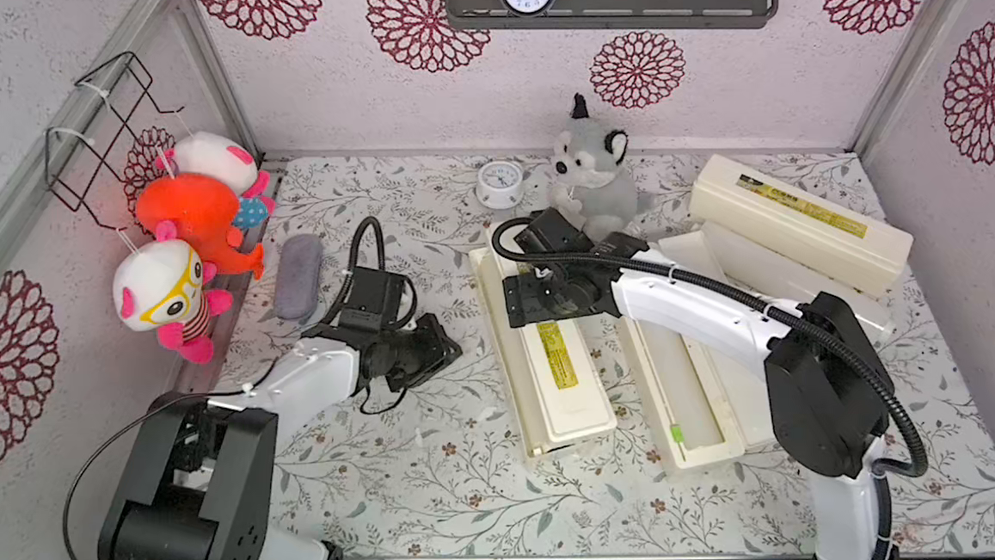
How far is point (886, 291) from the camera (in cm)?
102.7
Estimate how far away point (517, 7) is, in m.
0.924
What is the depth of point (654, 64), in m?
1.145
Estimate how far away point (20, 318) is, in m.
0.713
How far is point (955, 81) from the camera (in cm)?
102.1
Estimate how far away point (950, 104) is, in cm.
103.5
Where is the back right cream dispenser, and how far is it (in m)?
(865, 255), 0.991 m
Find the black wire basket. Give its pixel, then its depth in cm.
(85, 156), 76.6 cm
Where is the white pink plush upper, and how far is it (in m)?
(212, 155), 0.960 m
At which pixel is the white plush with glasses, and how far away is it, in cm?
(162, 288), 80.8 cm
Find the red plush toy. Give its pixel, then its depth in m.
(202, 212), 0.902 m
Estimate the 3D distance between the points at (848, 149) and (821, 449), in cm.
90.5
